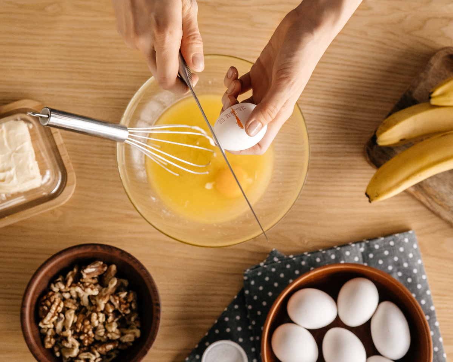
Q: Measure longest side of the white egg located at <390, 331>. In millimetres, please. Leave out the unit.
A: 57
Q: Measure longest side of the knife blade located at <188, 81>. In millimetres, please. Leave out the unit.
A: 181
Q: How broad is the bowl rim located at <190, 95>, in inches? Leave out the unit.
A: 7.8
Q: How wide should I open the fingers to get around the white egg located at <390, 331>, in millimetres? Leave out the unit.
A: 38
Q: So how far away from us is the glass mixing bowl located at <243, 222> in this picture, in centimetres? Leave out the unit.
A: 48.9
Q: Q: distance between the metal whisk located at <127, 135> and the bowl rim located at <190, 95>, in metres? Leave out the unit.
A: 0.098
